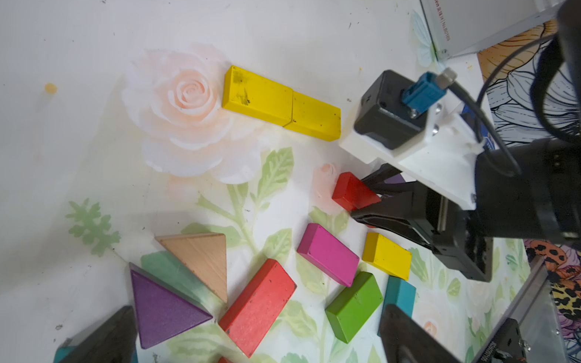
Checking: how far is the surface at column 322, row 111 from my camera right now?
24.6 centimetres
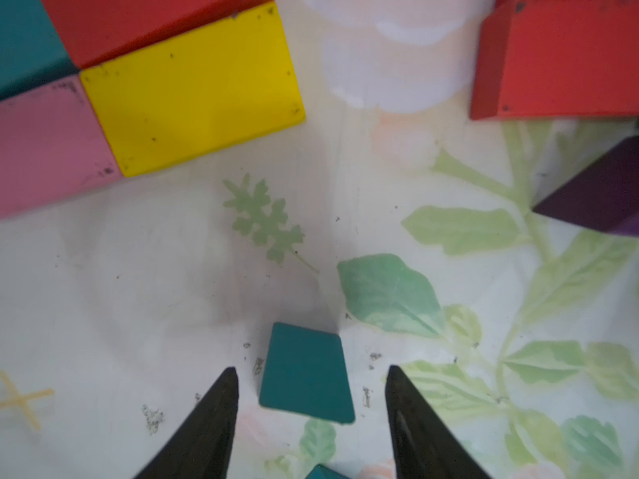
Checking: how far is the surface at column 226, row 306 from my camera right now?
11.3 centimetres
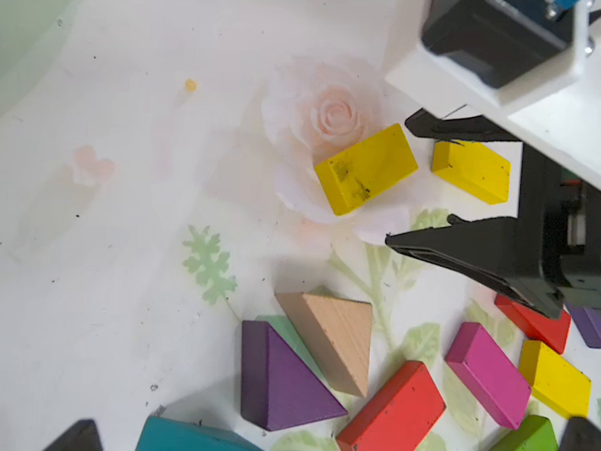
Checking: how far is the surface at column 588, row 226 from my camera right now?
15.3 centimetres
